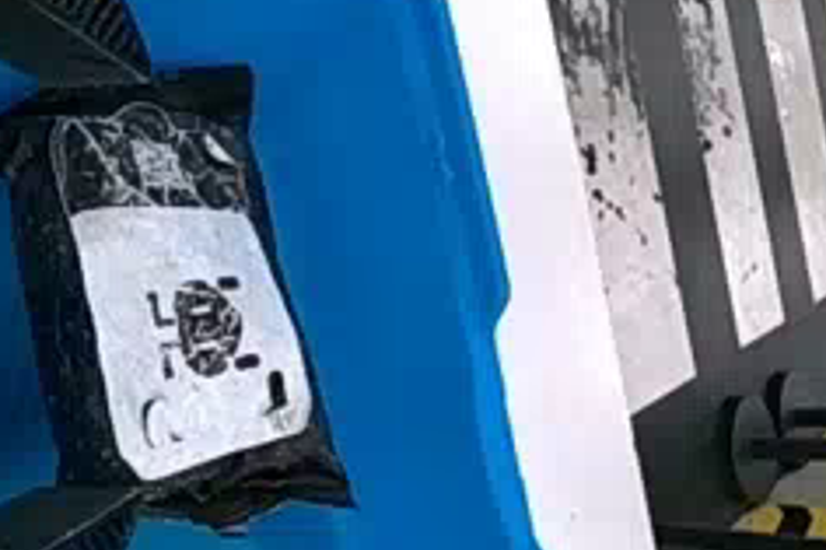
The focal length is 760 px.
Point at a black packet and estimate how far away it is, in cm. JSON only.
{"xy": [176, 369], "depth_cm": 18.6}
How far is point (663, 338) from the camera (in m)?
2.02
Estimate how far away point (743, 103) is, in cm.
261.5
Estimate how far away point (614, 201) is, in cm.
192.0
